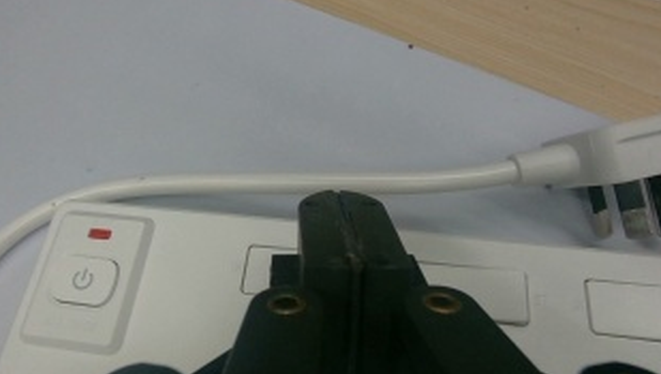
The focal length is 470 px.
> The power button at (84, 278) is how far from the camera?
Roughly 4.8 inches from the viewpoint.
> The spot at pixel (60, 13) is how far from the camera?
Roughly 8.2 inches from the viewpoint.
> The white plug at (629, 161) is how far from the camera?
Roughly 5.1 inches from the viewpoint.
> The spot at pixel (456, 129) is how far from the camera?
Roughly 6.9 inches from the viewpoint.
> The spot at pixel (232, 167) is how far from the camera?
Roughly 6.7 inches from the viewpoint.
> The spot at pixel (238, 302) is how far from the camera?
Roughly 4.7 inches from the viewpoint.
